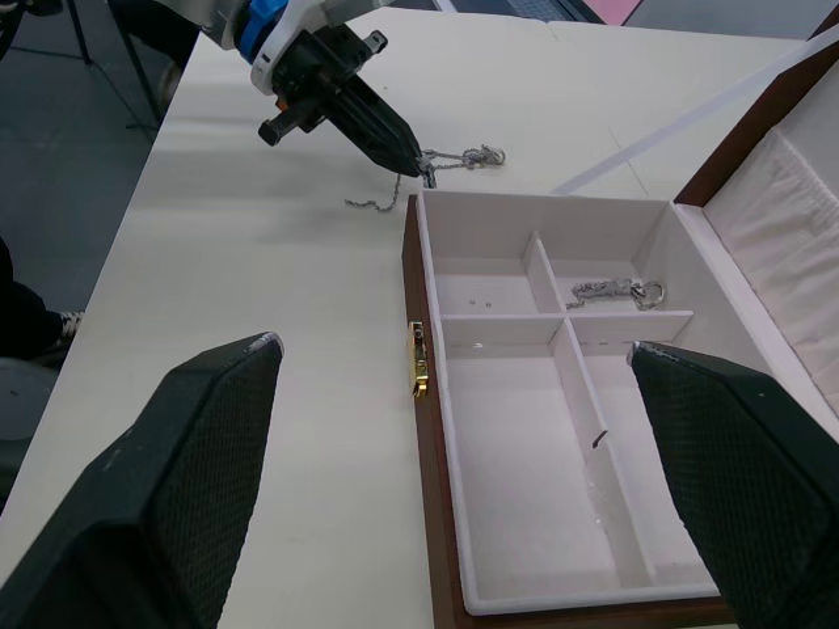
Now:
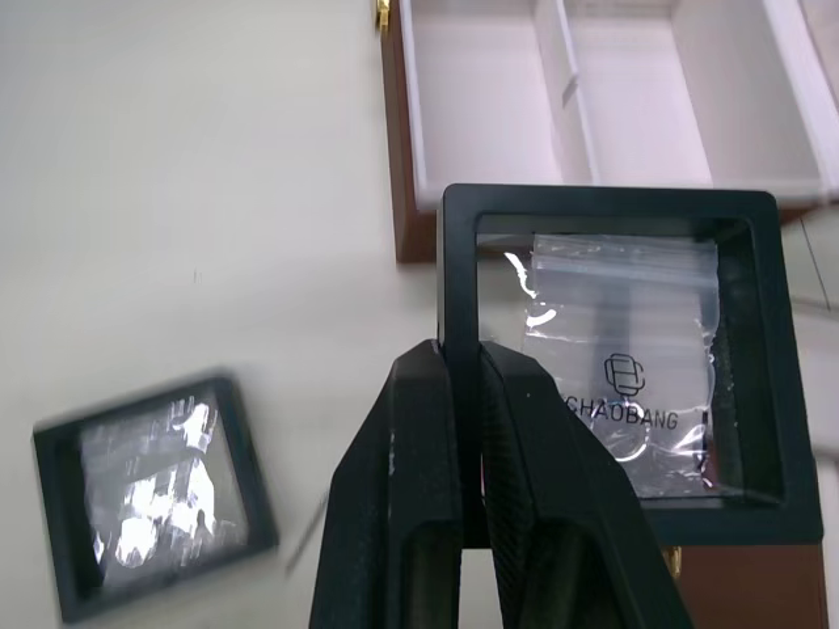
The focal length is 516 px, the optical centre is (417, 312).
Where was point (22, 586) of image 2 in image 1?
out of view
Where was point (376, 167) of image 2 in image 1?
[412, 520]
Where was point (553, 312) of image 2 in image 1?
out of view
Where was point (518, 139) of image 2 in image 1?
[552, 483]
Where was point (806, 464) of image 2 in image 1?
on the gripper
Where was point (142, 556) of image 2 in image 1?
out of view
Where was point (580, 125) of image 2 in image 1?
[613, 473]
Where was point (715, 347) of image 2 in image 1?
out of view
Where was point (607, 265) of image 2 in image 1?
out of view
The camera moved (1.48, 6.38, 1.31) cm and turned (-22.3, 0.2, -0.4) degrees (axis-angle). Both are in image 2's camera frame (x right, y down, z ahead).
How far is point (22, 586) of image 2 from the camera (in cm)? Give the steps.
In image 1: out of view, so can't triangulate
Depth by eye ≈ 17.1 cm
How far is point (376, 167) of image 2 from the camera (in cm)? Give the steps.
In image 1: (412, 520)
Lens distortion: small
Corrected for the turn = (412, 520) rotated by (22.3, -0.2, 0.4) degrees = (410, 309)
Shift in y = 309 - 167 = 142 px
Pixels from centre = 309 - 312 = -3 px
Depth = (focal length × move down - pixels from centre × move ahead) / shift = (516 × 6.38 - (-3) × 1.31) / 142 = (3292.08 - (-3.93)) / 142 = 3296.01 / 142 = 23.2 cm
